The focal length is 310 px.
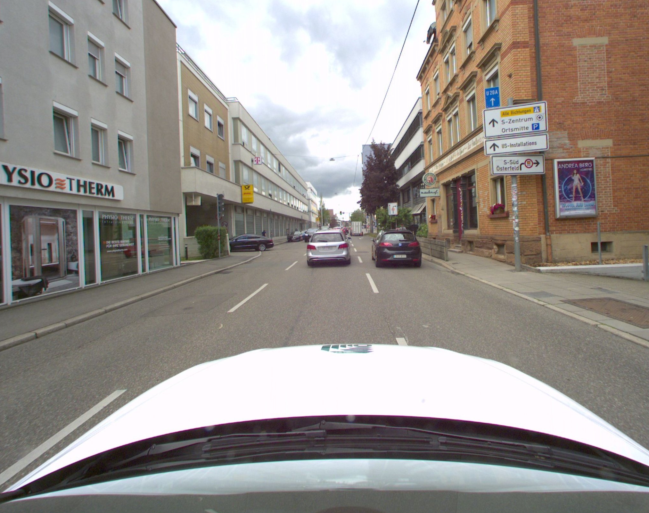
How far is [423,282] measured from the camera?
833 centimetres

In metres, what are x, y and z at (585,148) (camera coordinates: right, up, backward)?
(8.42, 3.40, -9.24)

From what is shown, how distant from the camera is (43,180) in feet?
27.6

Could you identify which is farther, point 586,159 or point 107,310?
point 586,159

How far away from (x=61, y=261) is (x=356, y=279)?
844 cm

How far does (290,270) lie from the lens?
476 inches

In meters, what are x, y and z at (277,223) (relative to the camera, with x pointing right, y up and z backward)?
(-7.11, 5.14, -48.14)

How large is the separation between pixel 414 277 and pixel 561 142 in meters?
6.49

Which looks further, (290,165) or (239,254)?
(290,165)

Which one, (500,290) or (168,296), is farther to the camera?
(168,296)

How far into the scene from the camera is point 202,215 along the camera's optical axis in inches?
1142

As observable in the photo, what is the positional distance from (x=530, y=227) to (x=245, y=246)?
19.9 metres

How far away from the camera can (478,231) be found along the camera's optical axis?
1280 cm

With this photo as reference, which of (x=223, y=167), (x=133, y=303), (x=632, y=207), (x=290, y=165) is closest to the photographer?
(x=133, y=303)

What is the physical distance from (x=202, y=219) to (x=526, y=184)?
85.9 feet

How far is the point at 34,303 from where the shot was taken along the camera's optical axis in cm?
786

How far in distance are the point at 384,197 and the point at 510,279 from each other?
29.7 m

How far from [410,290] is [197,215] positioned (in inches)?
1021

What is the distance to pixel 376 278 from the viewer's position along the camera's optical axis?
9.16m

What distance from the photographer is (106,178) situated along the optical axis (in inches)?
420

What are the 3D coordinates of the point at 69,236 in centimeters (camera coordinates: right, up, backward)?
(-745, 60, -955)

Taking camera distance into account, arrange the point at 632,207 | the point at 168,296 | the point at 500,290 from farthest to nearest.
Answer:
1. the point at 632,207
2. the point at 168,296
3. the point at 500,290

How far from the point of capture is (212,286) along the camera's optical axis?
979 cm
